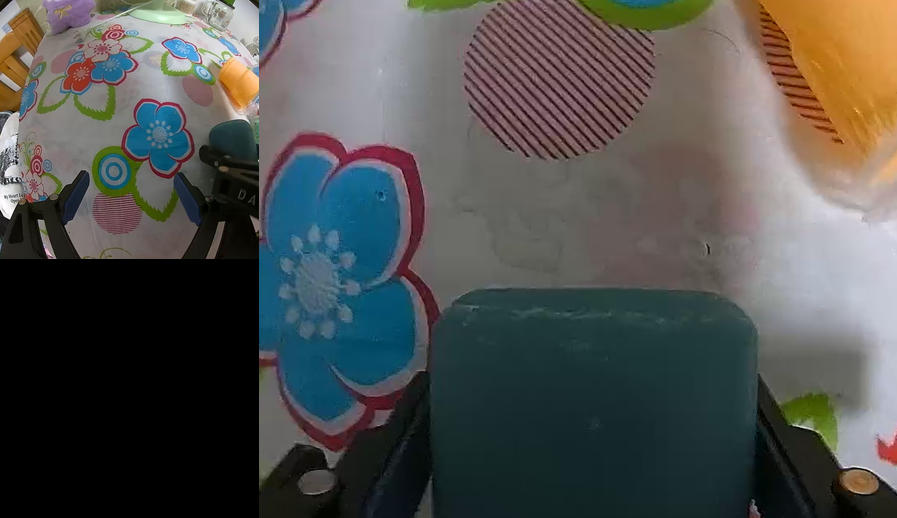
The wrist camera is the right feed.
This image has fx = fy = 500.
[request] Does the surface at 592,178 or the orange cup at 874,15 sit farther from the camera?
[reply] The surface at 592,178 sits farther back.
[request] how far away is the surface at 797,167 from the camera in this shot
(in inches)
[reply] 4.8 in from the camera.
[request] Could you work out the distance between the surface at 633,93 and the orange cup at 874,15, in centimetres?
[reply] About 7.0 cm, straight-line.
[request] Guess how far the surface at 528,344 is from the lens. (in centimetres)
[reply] Maybe 8.6 cm.
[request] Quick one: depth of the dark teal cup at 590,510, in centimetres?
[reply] I'd estimate 8.0 cm.
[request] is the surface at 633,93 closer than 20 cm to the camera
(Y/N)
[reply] Y
